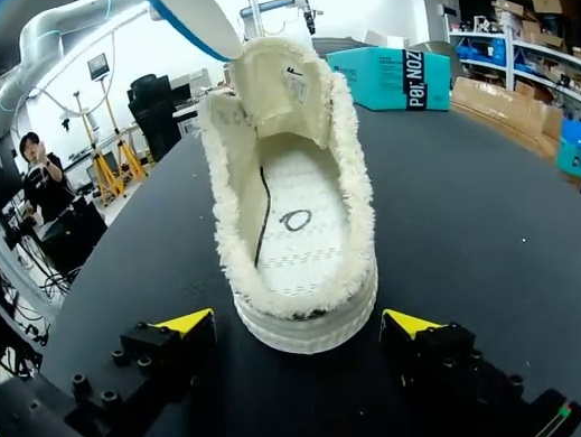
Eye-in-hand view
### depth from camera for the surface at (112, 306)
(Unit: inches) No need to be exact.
I'd estimate 5 inches.

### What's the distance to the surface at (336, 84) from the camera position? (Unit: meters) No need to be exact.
Maybe 0.12 meters.

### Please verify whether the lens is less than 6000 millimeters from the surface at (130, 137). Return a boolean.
true

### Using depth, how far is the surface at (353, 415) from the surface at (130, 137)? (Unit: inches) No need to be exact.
Around 138 inches.

